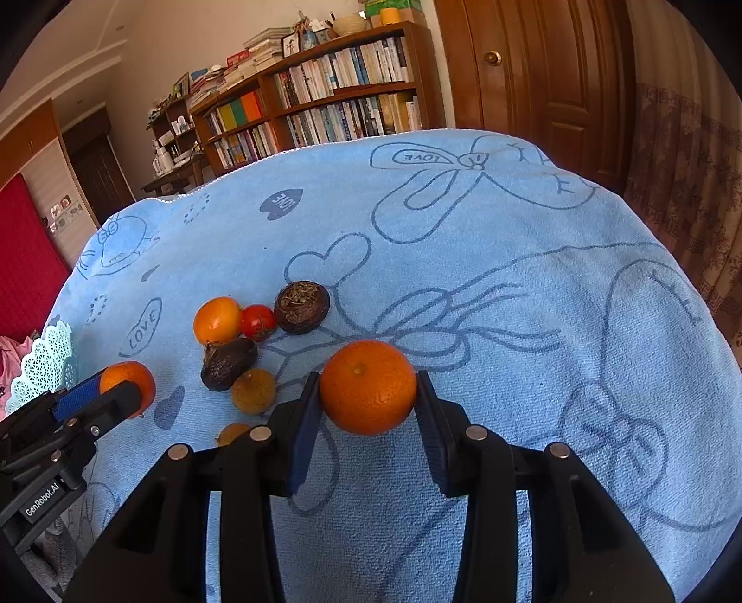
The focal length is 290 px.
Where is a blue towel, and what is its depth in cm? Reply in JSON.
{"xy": [516, 281], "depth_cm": 18.0}
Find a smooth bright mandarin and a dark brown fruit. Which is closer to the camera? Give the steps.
Smooth bright mandarin: at (367, 384), depth: about 10.0 cm
Dark brown fruit: at (302, 304), depth: about 18.3 cm
Comparison: 10.0 < 18.3
Closer to the camera: smooth bright mandarin
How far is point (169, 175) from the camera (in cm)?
172.7
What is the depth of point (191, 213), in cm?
42.0
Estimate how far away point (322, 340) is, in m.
0.183
